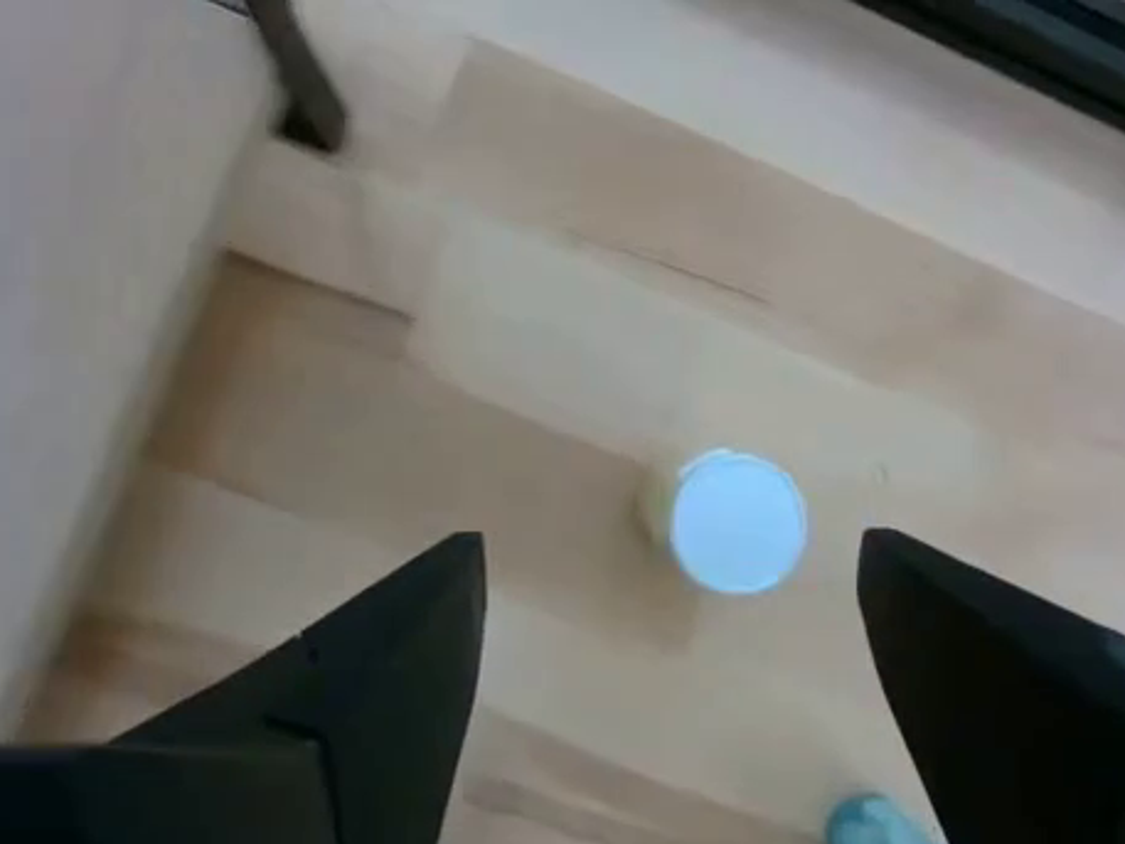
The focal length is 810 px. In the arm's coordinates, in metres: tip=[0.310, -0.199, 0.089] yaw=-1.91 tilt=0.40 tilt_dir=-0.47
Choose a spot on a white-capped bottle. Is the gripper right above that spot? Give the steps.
White-capped bottle: pixel (737, 522)
Spot straight below the gripper: (657, 544)
Offset right in the picture ≈ 0.014 m
Offset up in the picture ≈ 0.004 m
Picture right, in the arm's axes = (cos(yaw), sin(yaw)) = (cos(-1.91), sin(-1.91)) = (-0.333, -0.943)
Picture up, in the arm's axes = (-sin(yaw), cos(yaw)) = (0.943, -0.333)
Move = offset right · picture right + offset up · picture up = 0.014 · (-0.333, -0.943) + 0.004 · (0.943, -0.333) = (-0.001, -0.015) m
Target = tip + move = (0.310, -0.199) + (-0.001, -0.015) = (0.309, -0.214) m
Distance to move = √((-0.001)² + (-0.015)²) = 0.015 m
Lined up (within 0.02 m)? 0.015 < 0.02, so yes
